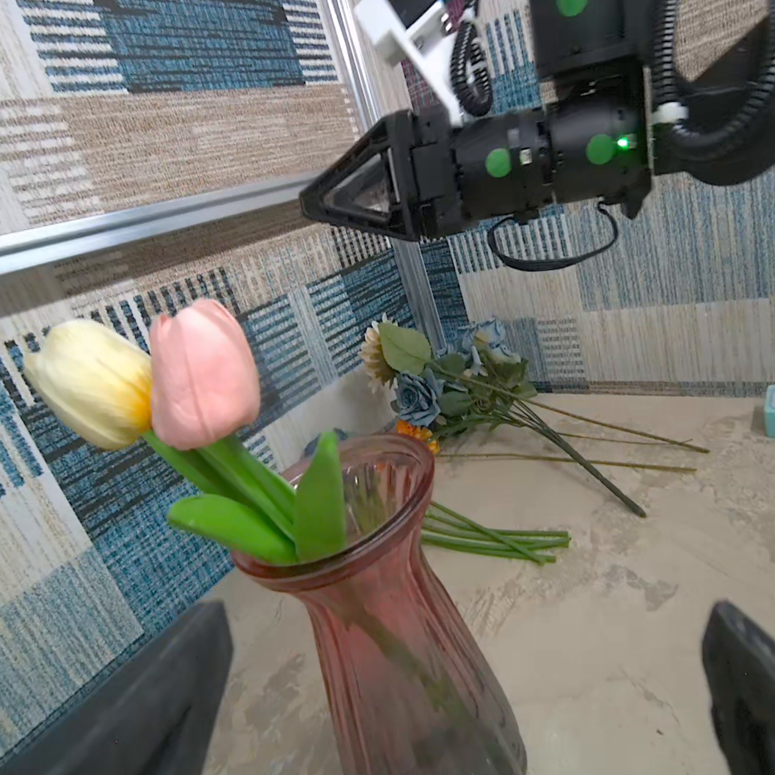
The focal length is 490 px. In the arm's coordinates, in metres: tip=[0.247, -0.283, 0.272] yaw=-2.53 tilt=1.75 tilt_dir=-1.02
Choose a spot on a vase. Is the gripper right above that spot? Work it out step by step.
Vase: at (422, 715)
Going straight down, the gripper lands: below the image
Offset right in the image ≈ -0.058 m
Offset up in the image ≈ 0.108 m
Image right, in the arm's axes = (cos(yaw), sin(yaw)) = (cos(-2.53), sin(-2.53)) = (-0.819, -0.574)
Image up, in the arm's axes = (-sin(yaw), cos(yaw)) = (0.574, -0.819)
Move = offset right · image right + offset up · image up = -0.058 · (-0.819, -0.574) + 0.108 · (0.574, -0.819) = (0.109, -0.055) m
Target = tip + move = (0.247, -0.283) + (0.109, -0.055) = (0.356, -0.338) m
Length of the move = √(0.109² + (-0.055)²) = 0.122 m
Lined up (within 0.02 m)? 0.122 ≥ 0.02, so no
